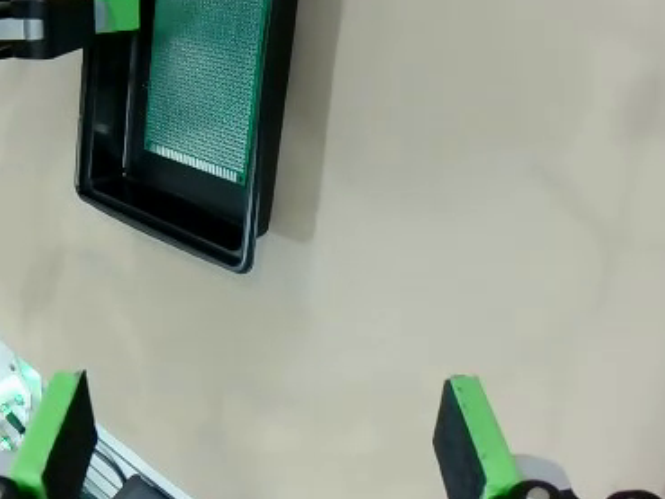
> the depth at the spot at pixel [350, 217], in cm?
29.6
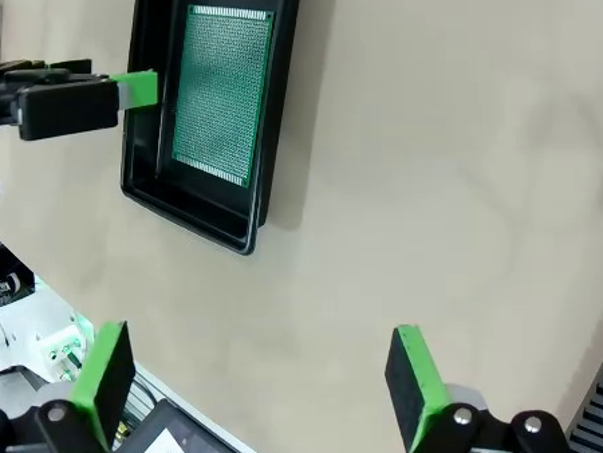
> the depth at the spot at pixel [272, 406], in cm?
36.5
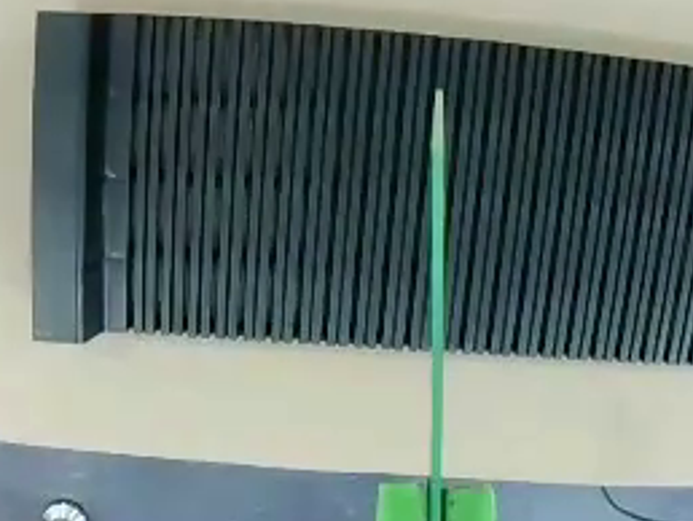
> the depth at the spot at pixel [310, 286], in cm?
53.6
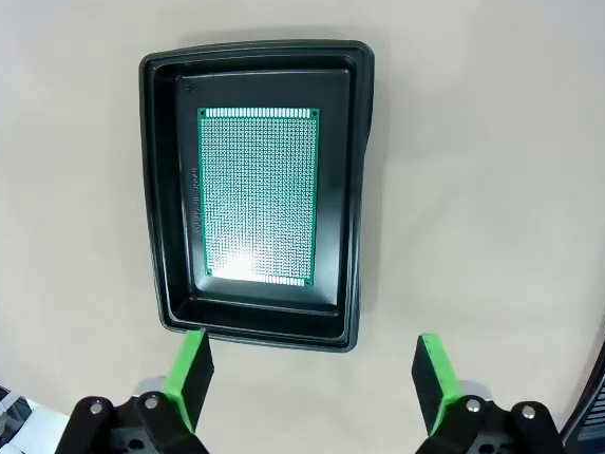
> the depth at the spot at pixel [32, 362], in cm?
36.5
